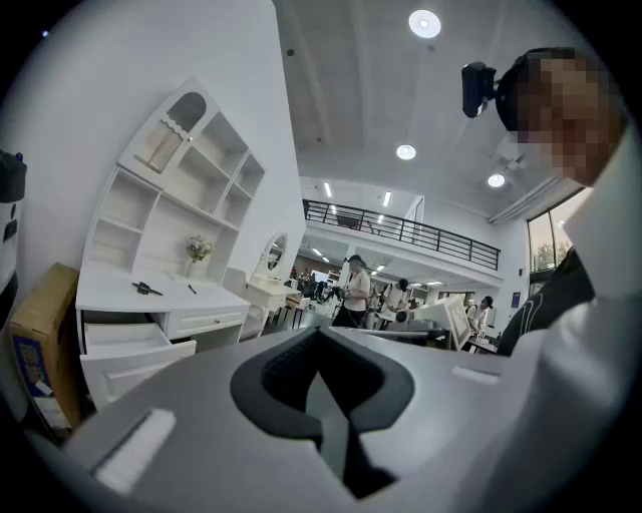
How far from the camera would you say the spot at (413, 203) is, in metres? Digits only.
5.7
In the actual world, the spot at (210, 209) is how far from the spot at (289, 341), in metres? Digits only.
1.2
what is distance between the spot at (290, 226) and the spot at (256, 208)
Use metres. Digits only.
1.0
Range to the spot at (399, 184), in metres? Digits only.
5.0
Report the depth value at the spot at (290, 226). Use metres. Digits only.
2.7
